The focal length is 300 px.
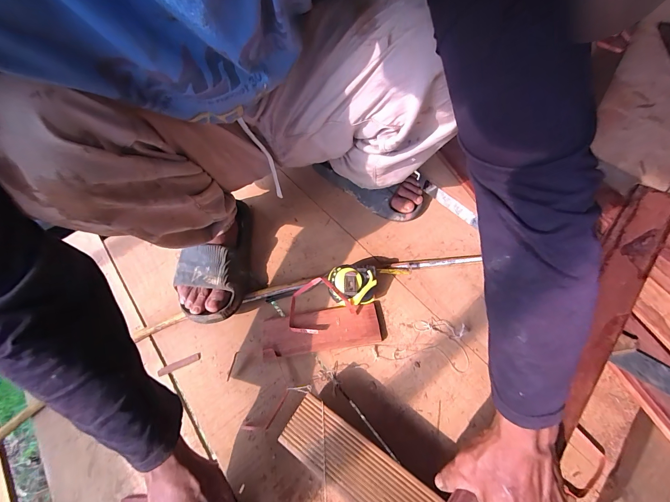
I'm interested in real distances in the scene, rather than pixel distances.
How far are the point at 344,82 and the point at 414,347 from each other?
0.391 m

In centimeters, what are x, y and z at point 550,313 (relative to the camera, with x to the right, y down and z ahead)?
(16.7, 4.8, 23.7)

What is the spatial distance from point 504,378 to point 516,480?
101 mm

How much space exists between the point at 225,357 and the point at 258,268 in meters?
0.165

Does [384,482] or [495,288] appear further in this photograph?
[384,482]

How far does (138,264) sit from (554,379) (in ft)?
2.207

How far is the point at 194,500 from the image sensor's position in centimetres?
31.3

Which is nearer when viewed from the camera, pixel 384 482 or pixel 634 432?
pixel 384 482

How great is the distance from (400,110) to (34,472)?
711mm

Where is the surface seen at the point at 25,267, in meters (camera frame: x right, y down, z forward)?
(-0.228, 0.012, 0.225)

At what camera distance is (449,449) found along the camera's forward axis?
0.417 m

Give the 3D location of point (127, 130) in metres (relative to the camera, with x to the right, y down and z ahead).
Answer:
(-0.145, -0.084, 0.213)

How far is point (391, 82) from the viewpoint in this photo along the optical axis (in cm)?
26.2

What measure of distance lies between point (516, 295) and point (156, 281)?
589 mm

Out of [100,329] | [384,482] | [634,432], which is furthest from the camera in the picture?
[634,432]

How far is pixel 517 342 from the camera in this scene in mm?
262

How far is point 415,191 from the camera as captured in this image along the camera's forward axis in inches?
24.04

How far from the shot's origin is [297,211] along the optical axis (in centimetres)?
64.3

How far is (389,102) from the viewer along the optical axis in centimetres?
29.1

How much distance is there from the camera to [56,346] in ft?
0.878

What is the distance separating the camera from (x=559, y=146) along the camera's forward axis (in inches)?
7.79

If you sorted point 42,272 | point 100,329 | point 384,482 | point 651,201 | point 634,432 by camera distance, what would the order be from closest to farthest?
point 42,272 → point 100,329 → point 384,482 → point 634,432 → point 651,201

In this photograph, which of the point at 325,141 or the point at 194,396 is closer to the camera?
the point at 325,141
